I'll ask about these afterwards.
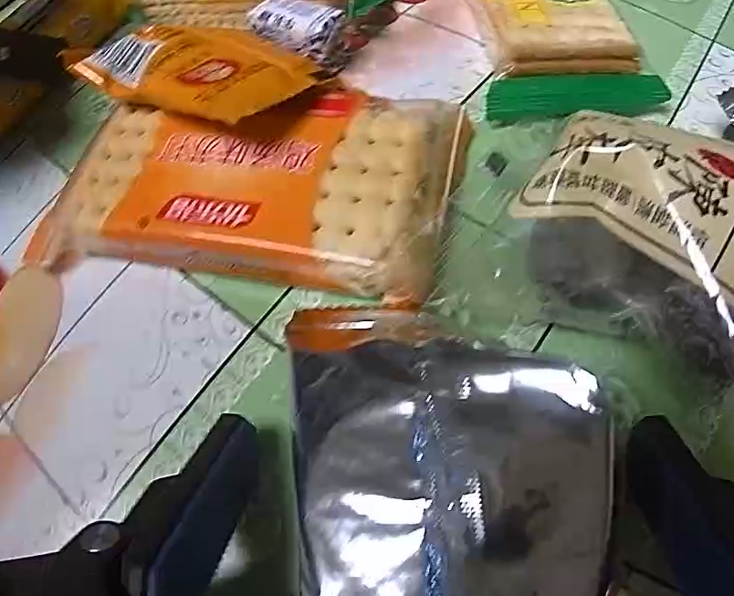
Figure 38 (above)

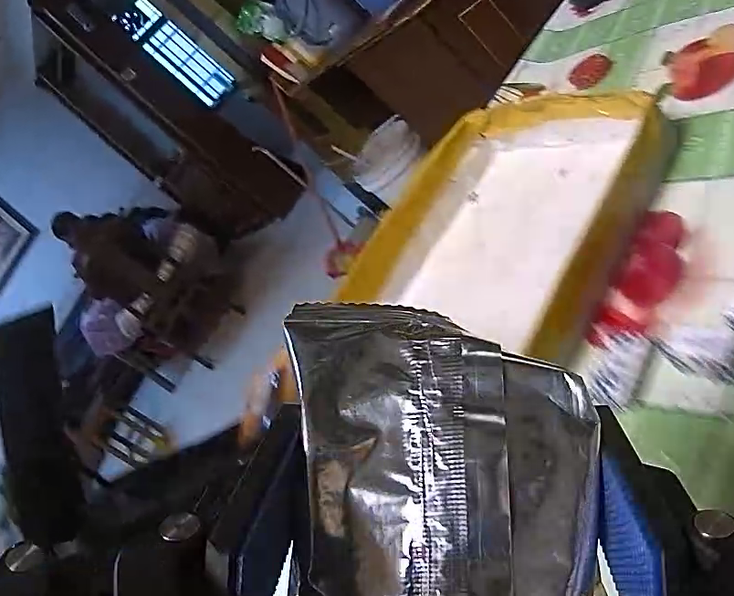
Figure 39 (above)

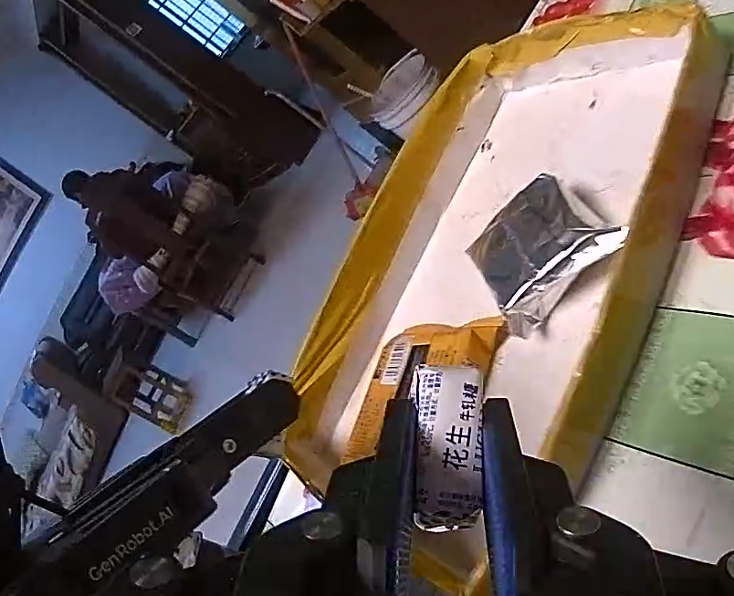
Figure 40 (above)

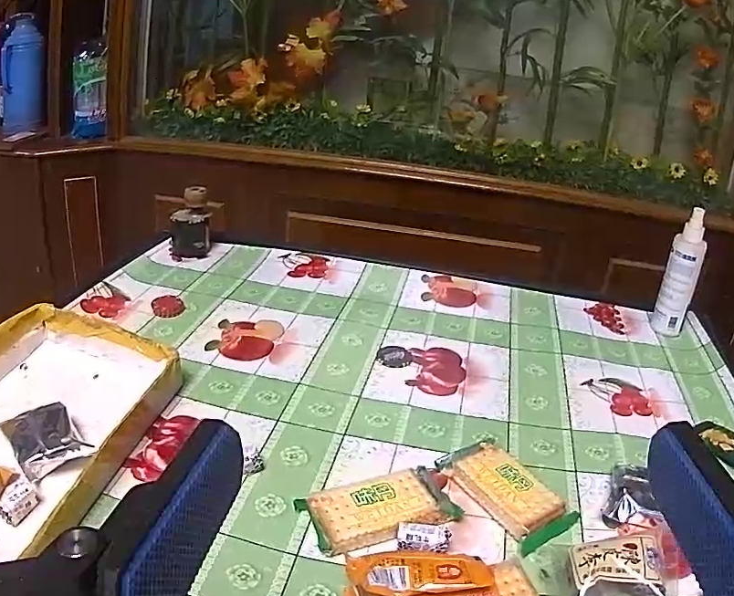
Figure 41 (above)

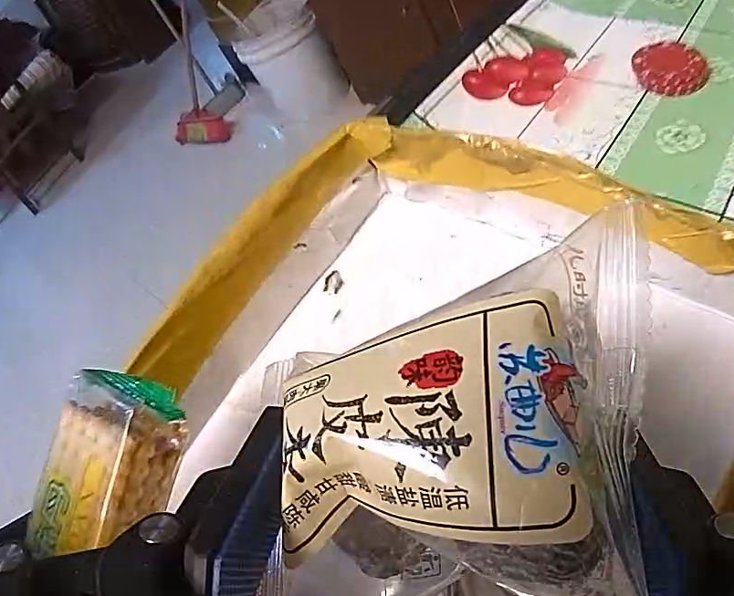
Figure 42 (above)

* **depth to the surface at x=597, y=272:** 10 centimeters.
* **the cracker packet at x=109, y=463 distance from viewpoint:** 14 centimeters.
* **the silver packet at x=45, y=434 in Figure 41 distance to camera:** 39 centimeters.
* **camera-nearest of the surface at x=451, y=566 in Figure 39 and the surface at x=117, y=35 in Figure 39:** The surface at x=451, y=566 in Figure 39.
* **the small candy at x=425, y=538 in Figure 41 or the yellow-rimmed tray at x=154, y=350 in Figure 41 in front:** The small candy.
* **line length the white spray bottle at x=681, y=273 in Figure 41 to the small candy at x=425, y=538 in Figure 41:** 49 centimeters.
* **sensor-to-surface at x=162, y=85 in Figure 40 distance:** 421 centimeters.
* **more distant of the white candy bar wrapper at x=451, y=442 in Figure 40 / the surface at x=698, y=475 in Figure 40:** The surface at x=698, y=475 in Figure 40.
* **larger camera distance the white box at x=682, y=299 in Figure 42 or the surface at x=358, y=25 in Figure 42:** The surface at x=358, y=25 in Figure 42.
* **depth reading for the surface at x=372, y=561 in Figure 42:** 9 centimeters.
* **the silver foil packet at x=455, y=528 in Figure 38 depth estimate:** 8 centimeters.
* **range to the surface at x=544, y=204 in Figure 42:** 19 centimeters.
